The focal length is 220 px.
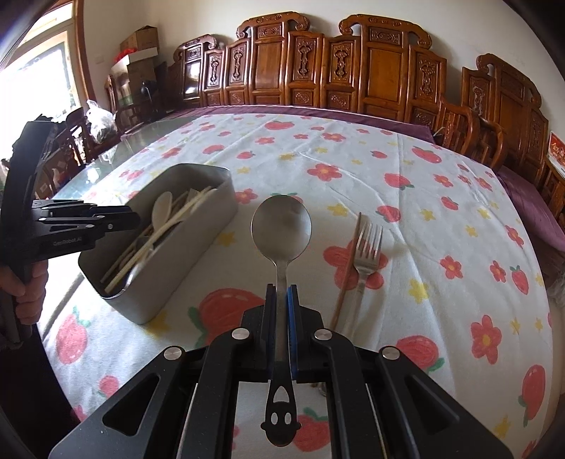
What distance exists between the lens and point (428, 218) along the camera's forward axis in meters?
0.258

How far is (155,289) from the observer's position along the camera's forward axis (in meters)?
0.178

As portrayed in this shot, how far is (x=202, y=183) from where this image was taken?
300 millimetres

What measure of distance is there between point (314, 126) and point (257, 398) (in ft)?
1.883

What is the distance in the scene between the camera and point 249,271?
22.0 cm

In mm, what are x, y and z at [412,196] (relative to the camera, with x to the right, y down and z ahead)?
(206, -65, 292)

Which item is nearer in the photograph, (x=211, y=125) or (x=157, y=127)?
(x=211, y=125)

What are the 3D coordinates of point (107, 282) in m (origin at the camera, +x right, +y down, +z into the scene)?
(-0.227, 0.058, 0.212)

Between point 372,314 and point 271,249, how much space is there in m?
0.113

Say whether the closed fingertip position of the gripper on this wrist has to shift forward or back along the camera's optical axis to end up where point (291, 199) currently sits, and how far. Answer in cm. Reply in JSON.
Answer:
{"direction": "forward", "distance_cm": 3.1}

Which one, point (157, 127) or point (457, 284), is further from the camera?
point (157, 127)

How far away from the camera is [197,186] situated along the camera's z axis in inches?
12.11

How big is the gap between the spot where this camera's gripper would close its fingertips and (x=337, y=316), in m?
0.077

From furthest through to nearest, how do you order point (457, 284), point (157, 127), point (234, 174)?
point (157, 127) → point (234, 174) → point (457, 284)

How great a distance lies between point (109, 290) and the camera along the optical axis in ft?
0.574

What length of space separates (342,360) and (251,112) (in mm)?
1281

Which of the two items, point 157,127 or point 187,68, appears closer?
point 157,127

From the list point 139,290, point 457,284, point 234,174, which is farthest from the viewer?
point 234,174

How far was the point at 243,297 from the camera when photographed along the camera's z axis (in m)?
0.200

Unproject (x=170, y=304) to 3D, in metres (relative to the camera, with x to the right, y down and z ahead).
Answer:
(-0.114, 0.068, 0.195)

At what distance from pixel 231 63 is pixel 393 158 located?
4.706 ft

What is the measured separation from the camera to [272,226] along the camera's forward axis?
0.153 metres

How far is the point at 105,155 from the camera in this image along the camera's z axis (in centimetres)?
62.5

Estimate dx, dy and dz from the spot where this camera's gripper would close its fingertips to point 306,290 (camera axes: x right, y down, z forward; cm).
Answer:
(2.3, 1.2, 7.2)

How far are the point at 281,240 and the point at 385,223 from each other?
0.171 meters

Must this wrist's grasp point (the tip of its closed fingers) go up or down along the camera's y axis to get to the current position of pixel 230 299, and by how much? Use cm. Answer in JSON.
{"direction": "down", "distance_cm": 2.2}

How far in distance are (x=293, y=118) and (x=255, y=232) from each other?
55.6 cm
